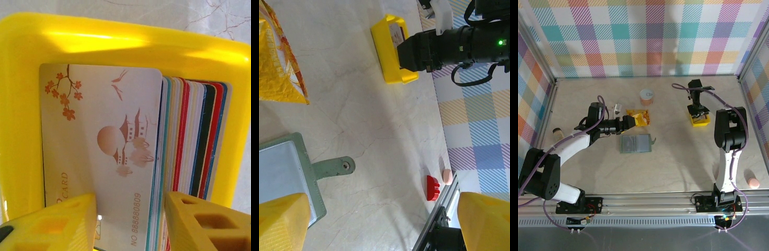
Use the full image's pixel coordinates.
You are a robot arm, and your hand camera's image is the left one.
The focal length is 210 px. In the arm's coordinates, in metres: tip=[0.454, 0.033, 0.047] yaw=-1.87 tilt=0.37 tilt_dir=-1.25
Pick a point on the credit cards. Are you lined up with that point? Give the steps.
Credit cards: at (120, 151)
Spot straight below the gripper: (130, 203)
Gap right in the picture ≈ -0.007 m
Gap up in the picture ≈ 0.028 m
Picture right, in the arm's axes = (cos(yaw), sin(yaw)) = (cos(-1.87), sin(-1.87)) = (-0.295, -0.956)
Picture up, in the arm's axes = (-sin(yaw), cos(yaw)) = (0.956, -0.295)
Move = gap right × picture right + gap up × picture up = -0.007 × (-0.295, -0.956) + 0.028 × (0.956, -0.295) = (0.029, -0.002) m
Goal = tip + move = (0.454, 0.033) + (0.029, -0.002) = (0.483, 0.031) m
Length of the move = √(0.029² + (-0.002)²) = 0.029 m
Lined up (within 0.02 m)? 0.029 ≥ 0.02, so no
